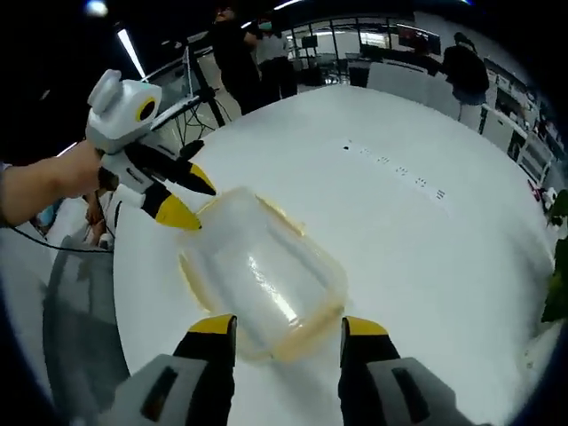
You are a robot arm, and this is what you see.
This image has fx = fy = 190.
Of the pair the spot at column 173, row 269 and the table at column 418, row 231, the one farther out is the spot at column 173, row 269.
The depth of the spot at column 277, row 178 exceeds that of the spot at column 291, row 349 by seventeen centimetres.
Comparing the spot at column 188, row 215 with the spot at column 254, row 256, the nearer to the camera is the spot at column 188, row 215.
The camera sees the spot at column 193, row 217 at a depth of seventeen centimetres.
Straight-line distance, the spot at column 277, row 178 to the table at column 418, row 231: twenty-five centimetres.
